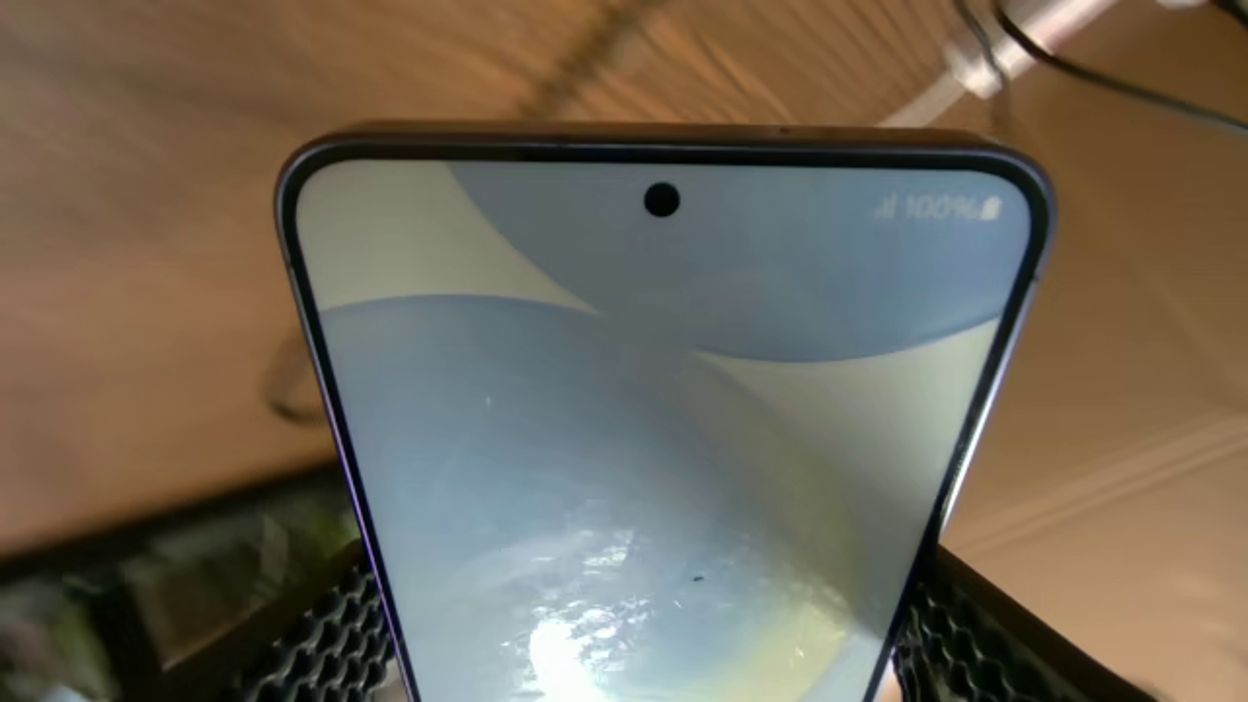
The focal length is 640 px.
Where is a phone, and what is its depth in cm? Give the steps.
Pixel: (660, 328)
Endpoints: (328, 413), (985, 413)
Size in the image = 985 − 328 = 657 px
True size ≈ 7.8 cm
Distance from the camera = focal length × true size ÷ size in the image = 640 × 7.8 ÷ 657 = 7.6 cm
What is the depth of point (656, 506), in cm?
8.2
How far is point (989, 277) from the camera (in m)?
0.066
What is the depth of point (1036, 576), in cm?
83.8
